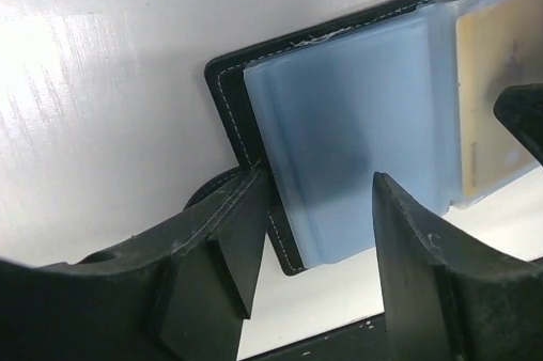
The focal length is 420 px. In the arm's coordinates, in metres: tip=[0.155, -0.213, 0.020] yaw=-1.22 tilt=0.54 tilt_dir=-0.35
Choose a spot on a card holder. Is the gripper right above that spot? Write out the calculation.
Card holder: at (387, 89)
Going straight down, the gripper lands at: (311, 168)
Offset right in the picture ~ 0.029 m
Offset up in the picture ~ 0.028 m
Picture right, in the arm's axes = (cos(yaw), sin(yaw)) = (cos(-1.22), sin(-1.22)) = (0.344, -0.939)
Picture up, in the arm's axes = (-sin(yaw), cos(yaw)) = (0.939, 0.344)
Move = offset right * picture right + offset up * picture up = 0.029 * (0.344, -0.939) + 0.028 * (0.939, 0.344) = (0.036, -0.018) m
New position = tip + move = (0.155, -0.213) + (0.036, -0.018) = (0.191, -0.231) m
Distance to move = sqrt(0.036**2 + (-0.018)**2) = 0.040 m
Lined up (within 0.02 m)? 0.040 >= 0.02, so no
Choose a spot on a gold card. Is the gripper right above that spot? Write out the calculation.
Gold card: at (509, 41)
Going straight down, the gripper lands at: (311, 168)
Offset right in the picture ~ 0.082 m
Offset up in the picture ~ 0.039 m
Picture right, in the arm's axes = (cos(yaw), sin(yaw)) = (cos(-1.22), sin(-1.22)) = (0.344, -0.939)
Picture up, in the arm's axes = (-sin(yaw), cos(yaw)) = (0.939, 0.344)
Move = offset right * picture right + offset up * picture up = 0.082 * (0.344, -0.939) + 0.039 * (0.939, 0.344) = (0.065, -0.064) m
New position = tip + move = (0.155, -0.213) + (0.065, -0.064) = (0.220, -0.277) m
Distance to move = sqrt(0.065**2 + (-0.064)**2) = 0.091 m
Lined up (within 0.02 m)? 0.091 >= 0.02, so no
